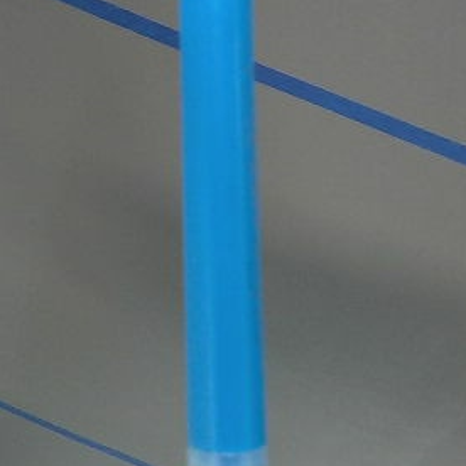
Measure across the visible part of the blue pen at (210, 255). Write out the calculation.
Real size ≈ 1.4 cm
Endpoints: (184, 256), (258, 255)
Size in the image = √((258 − 184)² + (256 − 255)²) = 74 px
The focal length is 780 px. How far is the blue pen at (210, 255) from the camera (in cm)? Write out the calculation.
Depth = focal length × real size ÷ size in the image = 780 × 1.4 ÷ 74 = 14.8 cm
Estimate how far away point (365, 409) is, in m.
0.49
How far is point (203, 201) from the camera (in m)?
0.14
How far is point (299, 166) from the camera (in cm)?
38.7
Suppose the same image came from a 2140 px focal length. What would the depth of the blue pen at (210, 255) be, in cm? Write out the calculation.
Depth = focal length × real size ÷ size in the image = 2140 × 1.4 ÷ 74 = 40.5 cm
